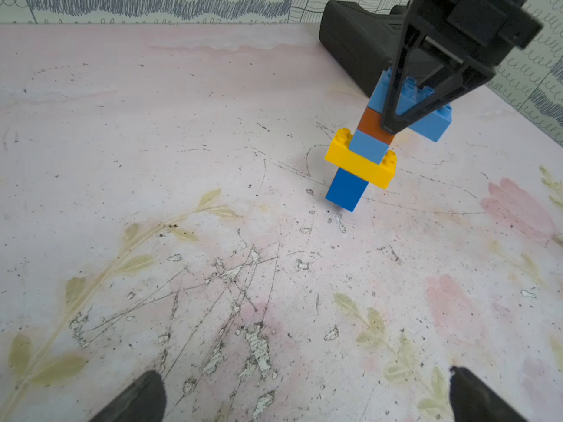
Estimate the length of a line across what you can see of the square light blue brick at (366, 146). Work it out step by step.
Real size ~ 3.2 cm
Edges: (351, 139), (384, 155)
Apparent size = sqrt((384 - 351)**2 + (155 - 139)**2) = 37 px
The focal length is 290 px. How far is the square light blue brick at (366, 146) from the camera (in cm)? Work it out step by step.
Distance from the camera = focal length * real size / apparent size = 290 * 3.2 / 37 = 25.1 cm
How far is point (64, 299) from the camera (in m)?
0.212
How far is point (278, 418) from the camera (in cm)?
20.2
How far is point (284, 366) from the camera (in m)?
0.221
